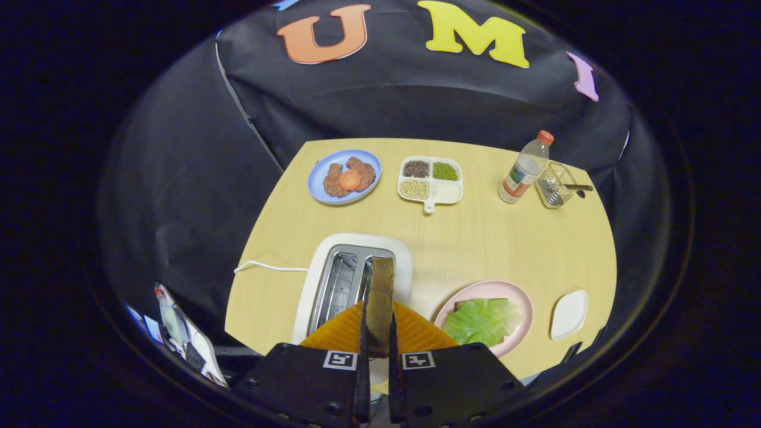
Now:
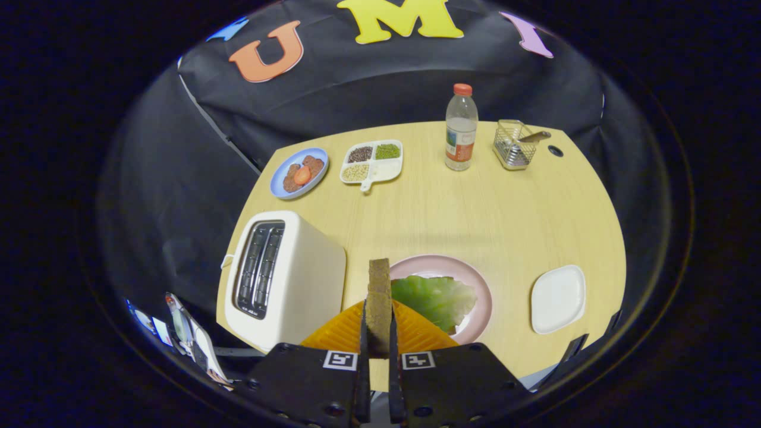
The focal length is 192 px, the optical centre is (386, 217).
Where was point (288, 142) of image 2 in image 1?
[317, 136]
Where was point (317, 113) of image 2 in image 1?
[361, 111]
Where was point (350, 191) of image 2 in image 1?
[408, 208]
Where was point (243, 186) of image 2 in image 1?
[258, 176]
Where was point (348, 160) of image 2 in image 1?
[404, 173]
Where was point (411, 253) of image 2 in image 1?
[472, 277]
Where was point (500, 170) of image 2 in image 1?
[541, 207]
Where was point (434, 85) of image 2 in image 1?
[488, 108]
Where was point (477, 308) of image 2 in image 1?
[522, 322]
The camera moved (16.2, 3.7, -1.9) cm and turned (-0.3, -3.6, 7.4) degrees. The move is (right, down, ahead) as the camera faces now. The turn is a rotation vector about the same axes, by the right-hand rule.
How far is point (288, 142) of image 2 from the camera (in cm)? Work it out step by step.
Same point in image 1: (317, 136)
Lens distortion: too large to triangulate
Depth ≈ 71.9 cm
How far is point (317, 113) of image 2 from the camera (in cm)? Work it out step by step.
Same point in image 1: (361, 111)
Lens distortion: too large to triangulate
Depth ≈ 60.4 cm
